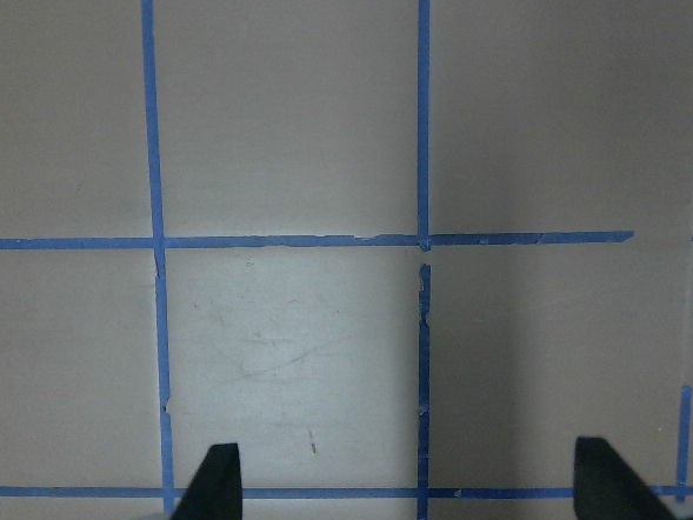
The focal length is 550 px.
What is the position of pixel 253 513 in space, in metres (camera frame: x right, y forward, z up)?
(-0.088, 0.520, -0.240)

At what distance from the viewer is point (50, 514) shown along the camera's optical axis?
53.0 centimetres

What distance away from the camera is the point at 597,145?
18.51 inches

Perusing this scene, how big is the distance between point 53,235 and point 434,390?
0.37 metres

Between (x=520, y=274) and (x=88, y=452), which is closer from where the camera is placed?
(x=520, y=274)

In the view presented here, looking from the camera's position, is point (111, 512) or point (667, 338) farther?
point (111, 512)

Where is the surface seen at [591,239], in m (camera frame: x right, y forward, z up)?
(0.217, 0.479, 0.018)

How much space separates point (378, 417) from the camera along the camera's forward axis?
1.658ft

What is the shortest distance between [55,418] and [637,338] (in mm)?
542

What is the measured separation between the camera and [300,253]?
1.616 ft

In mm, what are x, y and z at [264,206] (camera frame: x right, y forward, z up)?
(-74, 490, 48)

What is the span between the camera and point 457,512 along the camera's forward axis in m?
0.51

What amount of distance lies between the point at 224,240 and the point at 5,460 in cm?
30.0

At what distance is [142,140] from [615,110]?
0.41m

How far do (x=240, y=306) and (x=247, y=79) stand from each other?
20.2 cm

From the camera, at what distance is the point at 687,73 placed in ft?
1.51

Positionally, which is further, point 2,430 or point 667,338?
point 2,430

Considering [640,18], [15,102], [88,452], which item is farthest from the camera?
[88,452]

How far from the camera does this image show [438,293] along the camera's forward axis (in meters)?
0.49

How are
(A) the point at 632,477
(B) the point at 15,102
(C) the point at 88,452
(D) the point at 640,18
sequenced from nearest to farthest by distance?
(A) the point at 632,477 → (D) the point at 640,18 → (B) the point at 15,102 → (C) the point at 88,452

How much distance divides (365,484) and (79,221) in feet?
1.17

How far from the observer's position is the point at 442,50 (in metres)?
0.47

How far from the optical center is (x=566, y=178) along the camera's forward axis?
47.4 cm
